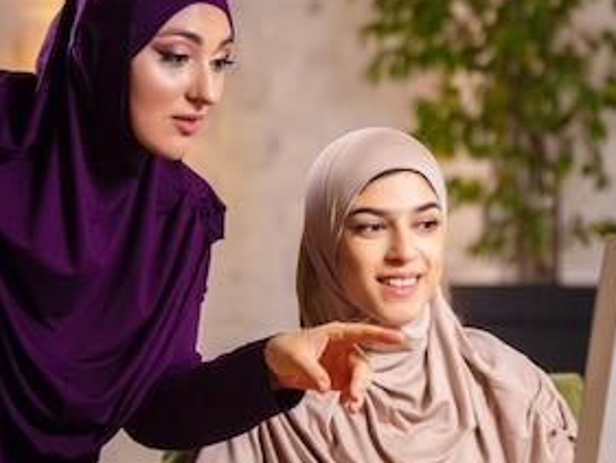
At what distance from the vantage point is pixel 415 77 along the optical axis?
215 inches

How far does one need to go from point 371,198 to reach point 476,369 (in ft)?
0.85

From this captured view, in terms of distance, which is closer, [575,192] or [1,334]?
[1,334]

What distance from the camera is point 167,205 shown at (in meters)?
2.18

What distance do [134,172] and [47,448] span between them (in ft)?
1.11

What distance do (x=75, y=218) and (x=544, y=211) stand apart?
281 centimetres

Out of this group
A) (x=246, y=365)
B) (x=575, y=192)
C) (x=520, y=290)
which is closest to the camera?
(x=246, y=365)

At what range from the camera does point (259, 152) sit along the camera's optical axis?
17.7 ft

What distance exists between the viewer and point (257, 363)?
6.48 feet

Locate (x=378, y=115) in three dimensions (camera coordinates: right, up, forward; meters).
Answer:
(0.21, 0.35, 5.49)

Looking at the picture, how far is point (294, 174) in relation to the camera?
17.7 feet

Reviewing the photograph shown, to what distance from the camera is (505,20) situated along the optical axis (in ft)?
15.6

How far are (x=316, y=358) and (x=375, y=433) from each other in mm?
360

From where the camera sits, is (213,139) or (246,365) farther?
(213,139)

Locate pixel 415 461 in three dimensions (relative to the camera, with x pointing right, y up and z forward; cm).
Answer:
(13, -27, 218)

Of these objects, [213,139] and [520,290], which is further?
[213,139]

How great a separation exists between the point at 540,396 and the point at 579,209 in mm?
3024

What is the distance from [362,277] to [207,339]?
3.18 m

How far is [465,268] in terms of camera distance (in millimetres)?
5514

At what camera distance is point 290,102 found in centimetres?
540

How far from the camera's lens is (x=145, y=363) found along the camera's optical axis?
2150 millimetres

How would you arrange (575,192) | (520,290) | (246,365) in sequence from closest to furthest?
(246,365)
(520,290)
(575,192)

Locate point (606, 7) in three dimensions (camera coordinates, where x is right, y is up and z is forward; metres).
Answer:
(0.85, 0.64, 5.26)
